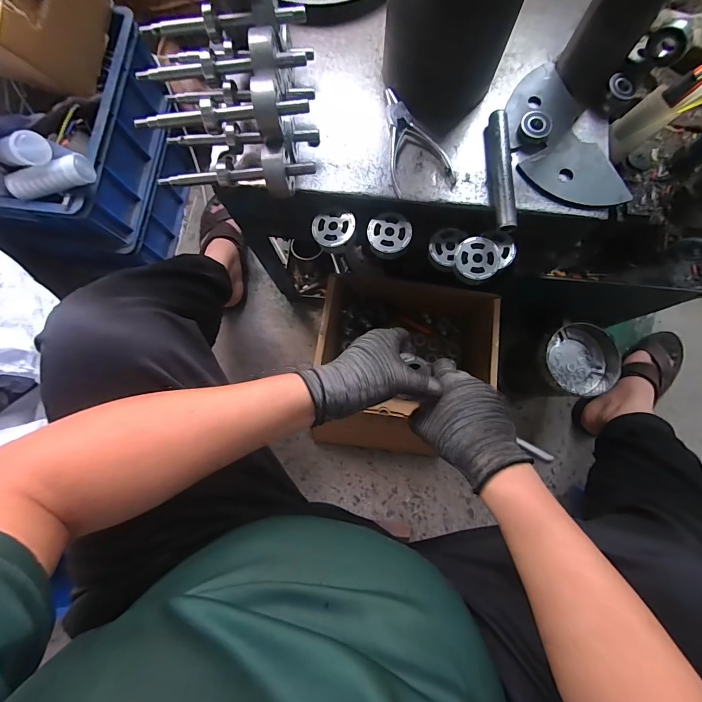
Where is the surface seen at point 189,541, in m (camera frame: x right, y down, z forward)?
(-0.171, 0.201, 0.394)

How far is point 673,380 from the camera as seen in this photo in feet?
2.62

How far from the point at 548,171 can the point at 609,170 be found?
0.222ft

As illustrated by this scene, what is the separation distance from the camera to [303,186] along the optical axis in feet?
1.34

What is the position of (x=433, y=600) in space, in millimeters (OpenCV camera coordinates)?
(72, 217, 318)

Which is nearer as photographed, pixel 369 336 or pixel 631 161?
pixel 369 336

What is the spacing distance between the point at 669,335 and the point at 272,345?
0.89m

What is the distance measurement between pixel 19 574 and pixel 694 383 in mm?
1135

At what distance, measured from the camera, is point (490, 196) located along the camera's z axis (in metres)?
0.40

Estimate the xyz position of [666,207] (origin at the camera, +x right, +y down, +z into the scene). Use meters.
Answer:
(0.436, -0.199, 0.482)

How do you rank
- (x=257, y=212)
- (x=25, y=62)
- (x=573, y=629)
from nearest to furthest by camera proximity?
1. (x=573, y=629)
2. (x=257, y=212)
3. (x=25, y=62)

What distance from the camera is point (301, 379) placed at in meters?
0.36

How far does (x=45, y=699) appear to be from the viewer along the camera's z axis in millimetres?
171

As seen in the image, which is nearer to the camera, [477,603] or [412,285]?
[477,603]

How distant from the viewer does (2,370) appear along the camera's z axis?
50.7 centimetres

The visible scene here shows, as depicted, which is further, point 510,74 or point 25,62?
point 25,62

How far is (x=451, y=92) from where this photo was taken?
39.0 cm

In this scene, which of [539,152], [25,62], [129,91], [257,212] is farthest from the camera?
[129,91]

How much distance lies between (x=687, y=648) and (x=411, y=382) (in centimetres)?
34.0

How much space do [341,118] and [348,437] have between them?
59.4 cm

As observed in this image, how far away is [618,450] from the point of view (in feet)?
1.76

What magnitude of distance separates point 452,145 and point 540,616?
483 millimetres

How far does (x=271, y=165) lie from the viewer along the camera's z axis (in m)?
0.35
